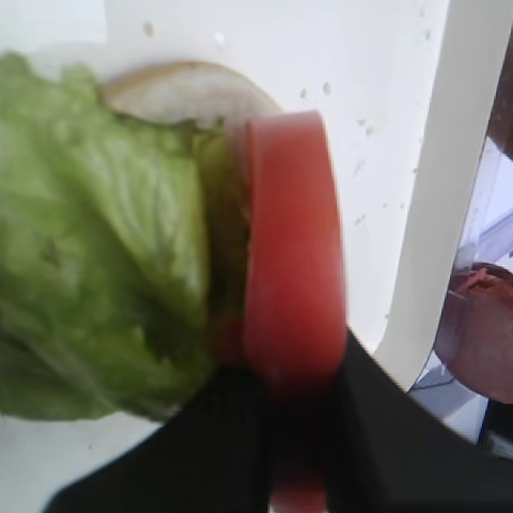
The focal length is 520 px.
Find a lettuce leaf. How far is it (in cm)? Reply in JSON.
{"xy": [80, 224], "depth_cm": 8.7}
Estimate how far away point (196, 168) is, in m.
0.097
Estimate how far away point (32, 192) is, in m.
0.084
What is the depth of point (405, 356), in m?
0.281
